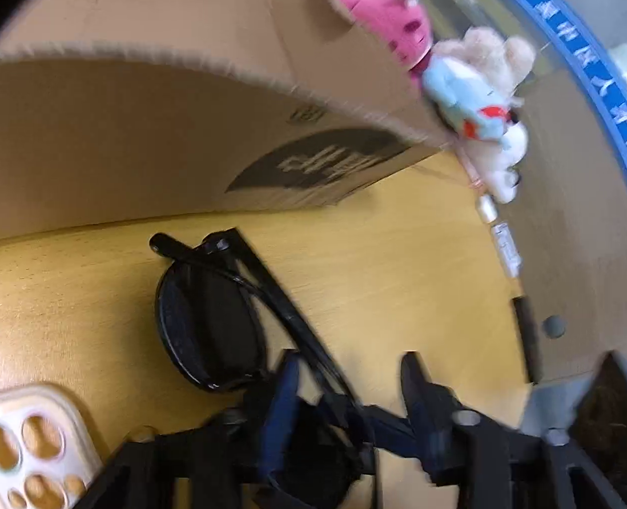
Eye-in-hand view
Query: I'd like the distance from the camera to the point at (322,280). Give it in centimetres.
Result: 17.9
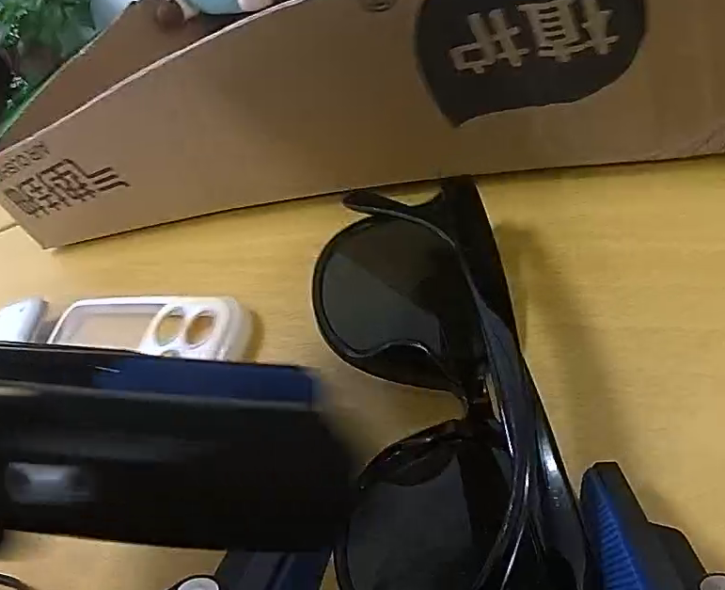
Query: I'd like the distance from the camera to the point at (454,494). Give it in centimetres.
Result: 11.9
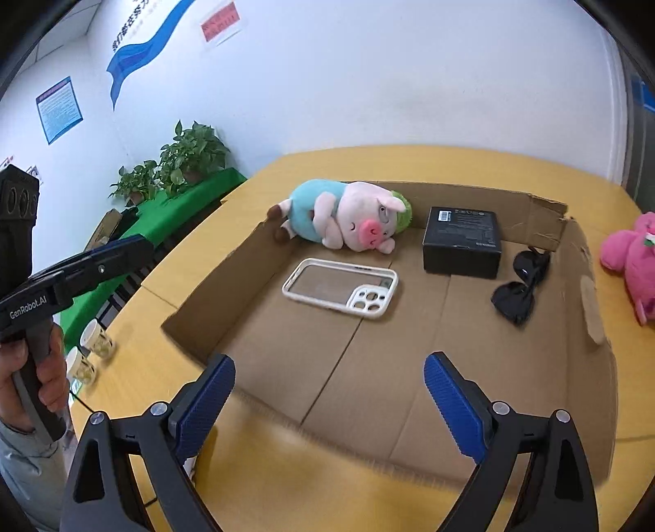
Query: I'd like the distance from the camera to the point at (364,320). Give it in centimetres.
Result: 29.0
